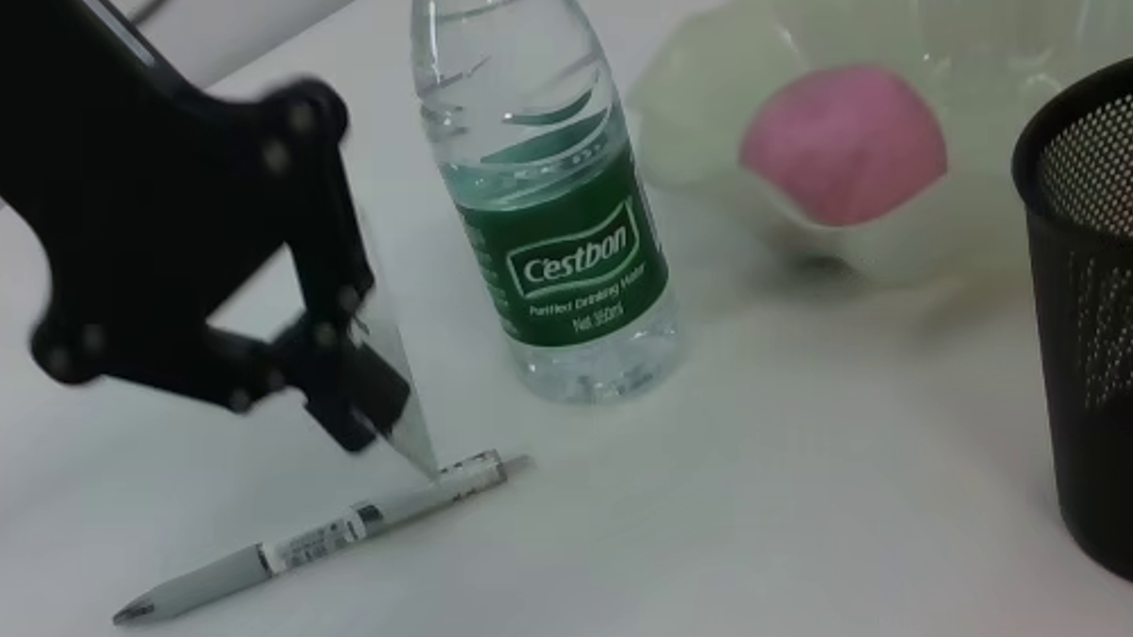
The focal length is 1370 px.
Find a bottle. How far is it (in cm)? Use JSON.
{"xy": [547, 187], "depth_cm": 41.3}
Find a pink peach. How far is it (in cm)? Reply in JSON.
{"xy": [846, 141], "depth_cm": 44.2}
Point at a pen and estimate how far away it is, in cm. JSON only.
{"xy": [320, 542], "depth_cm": 45.3}
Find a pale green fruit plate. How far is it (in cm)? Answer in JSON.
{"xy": [989, 26], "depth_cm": 53.7}
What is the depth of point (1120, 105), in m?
0.32
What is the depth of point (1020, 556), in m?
0.36
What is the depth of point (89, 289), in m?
0.31
